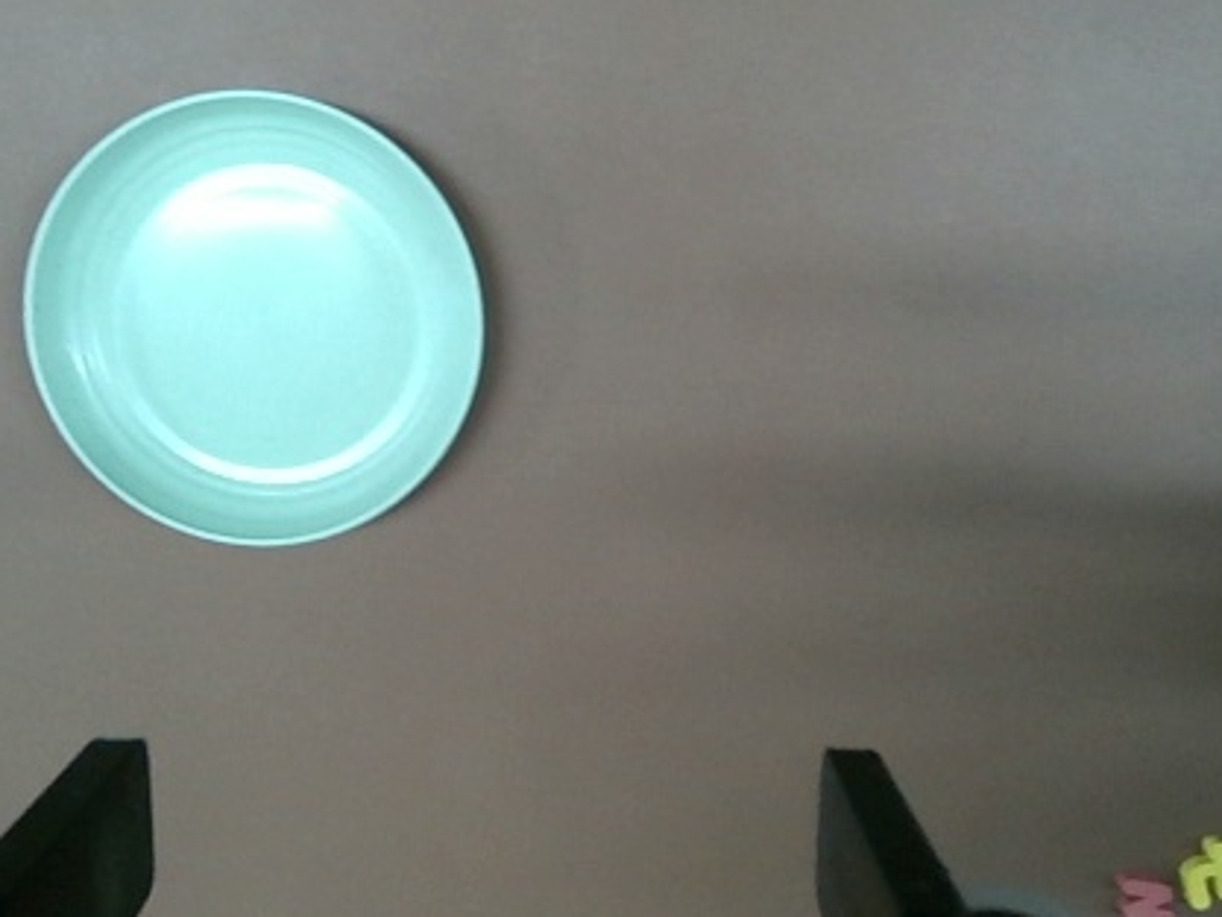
> Is the matching pale mint-green plate at (253, 320) small enough across to fit a 8 cm opening? Yes or no?
No.
